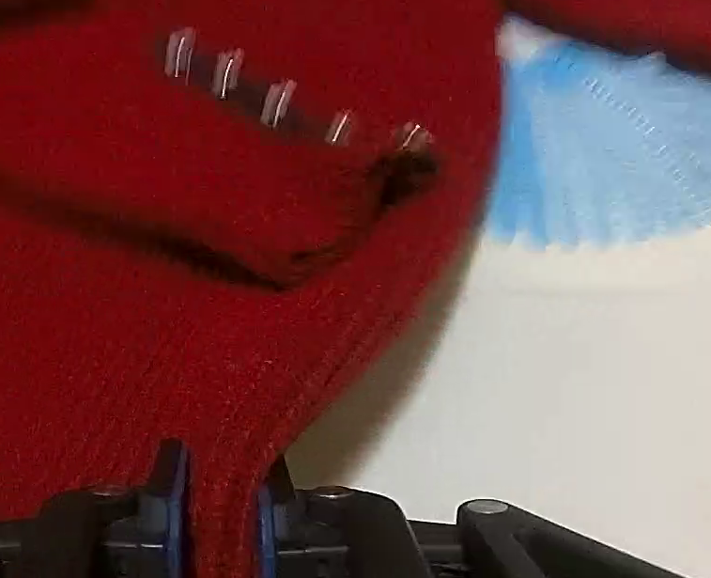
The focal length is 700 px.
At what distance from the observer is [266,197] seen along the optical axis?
21.2 cm

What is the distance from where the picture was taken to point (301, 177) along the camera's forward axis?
218mm

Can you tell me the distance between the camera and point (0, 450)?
0.16m

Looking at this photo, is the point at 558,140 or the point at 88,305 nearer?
the point at 88,305

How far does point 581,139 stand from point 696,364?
0.11 metres

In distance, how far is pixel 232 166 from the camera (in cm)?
22.1

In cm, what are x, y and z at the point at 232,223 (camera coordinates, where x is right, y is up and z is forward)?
(-3.6, 1.9, 20.4)

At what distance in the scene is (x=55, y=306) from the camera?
189 millimetres

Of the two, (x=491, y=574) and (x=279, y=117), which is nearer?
(x=491, y=574)

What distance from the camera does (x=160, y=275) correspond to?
0.20 metres

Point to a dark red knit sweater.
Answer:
(62, 229)

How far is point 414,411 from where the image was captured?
0.21 meters

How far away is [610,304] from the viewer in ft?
0.77

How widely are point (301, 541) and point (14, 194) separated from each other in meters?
0.17

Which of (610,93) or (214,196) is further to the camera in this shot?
(610,93)

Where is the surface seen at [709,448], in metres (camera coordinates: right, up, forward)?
(0.116, -0.050, 0.202)

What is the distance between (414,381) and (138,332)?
8.4 centimetres

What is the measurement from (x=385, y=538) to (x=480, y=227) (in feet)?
0.59

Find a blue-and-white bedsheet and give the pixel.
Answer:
(701,370)
